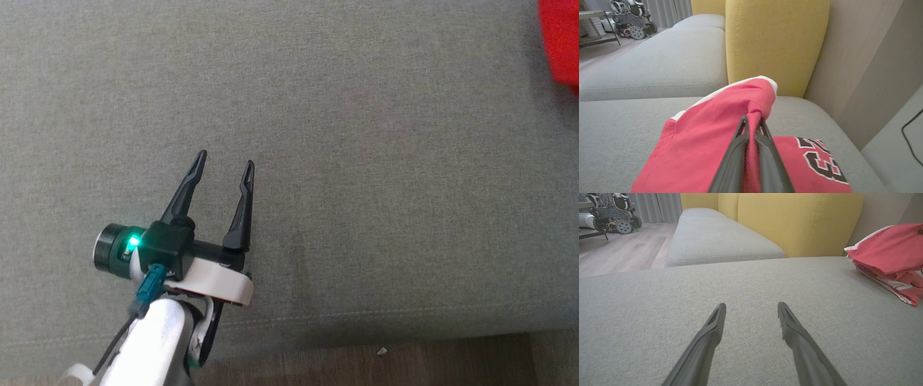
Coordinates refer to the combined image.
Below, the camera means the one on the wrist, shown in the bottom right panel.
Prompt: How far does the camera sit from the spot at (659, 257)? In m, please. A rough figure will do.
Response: 1.28 m

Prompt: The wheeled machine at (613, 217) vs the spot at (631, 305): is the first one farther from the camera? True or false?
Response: True

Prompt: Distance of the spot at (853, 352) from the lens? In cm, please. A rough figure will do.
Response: 17 cm

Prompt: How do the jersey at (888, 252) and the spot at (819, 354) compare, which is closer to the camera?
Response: The spot at (819, 354)

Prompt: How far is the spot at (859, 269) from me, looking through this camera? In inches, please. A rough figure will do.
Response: 15 in

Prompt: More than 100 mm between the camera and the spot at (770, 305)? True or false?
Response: True

